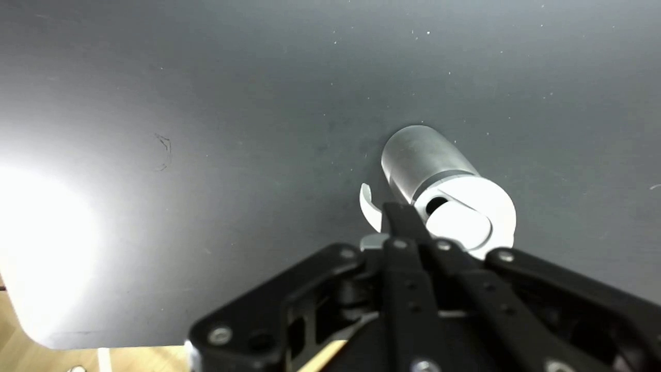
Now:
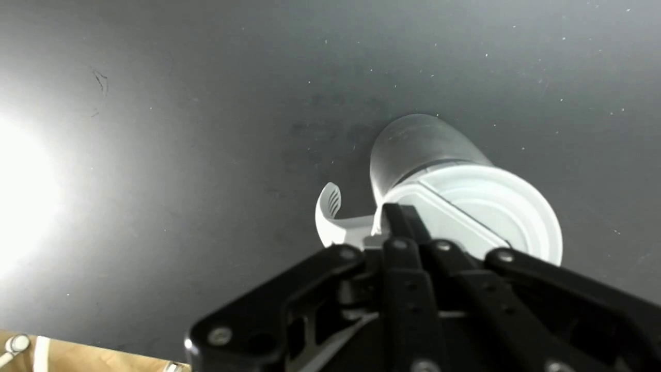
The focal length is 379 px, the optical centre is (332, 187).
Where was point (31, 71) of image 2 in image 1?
[107, 144]
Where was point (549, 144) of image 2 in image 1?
[505, 127]
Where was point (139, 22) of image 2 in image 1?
[188, 94]
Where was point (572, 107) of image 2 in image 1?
[517, 98]
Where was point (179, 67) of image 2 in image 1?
[224, 122]
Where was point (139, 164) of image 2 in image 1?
[204, 199]
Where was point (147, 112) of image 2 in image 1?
[204, 159]
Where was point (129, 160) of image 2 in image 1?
[195, 197]
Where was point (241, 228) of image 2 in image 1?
[290, 231]
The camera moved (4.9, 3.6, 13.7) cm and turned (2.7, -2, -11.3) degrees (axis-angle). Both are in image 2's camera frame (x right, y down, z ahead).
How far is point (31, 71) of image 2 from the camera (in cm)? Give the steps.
Match in image 1: (107, 144)
Lens distortion: small
Corrected for the turn = (107, 144) rotated by (-2.7, 2, 11.3) degrees = (137, 122)
Parallax in x = 137 - 31 = 106 px
Pixels from centre = 137 - 332 = -195 px
Depth = (focal length · move right - pixels from centre · move ahead) / parallax = (379 · 4.9 - (-195) · 13.7) / 106 = (1857.1 - (-2671.5)) / 106 = 4528.6 / 106 = 42.7 cm
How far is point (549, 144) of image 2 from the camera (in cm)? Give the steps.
Match in image 1: (505, 127)
Lens distortion: small
Corrected for the turn = (505, 127) rotated by (-2.7, 2, 11.3) degrees = (527, 181)
Parallax in y = 181 - 144 = 37 px
Pixels from centre = 181 - 187 = -6 px
Depth = (focal length · move down - pixels from centre · move ahead) / parallax = (379 · 3.6 - (-6) · 13.7) / 37 = (1364.4 - (-82.2)) / 37 = 1446.6 / 37 = 39.1 cm
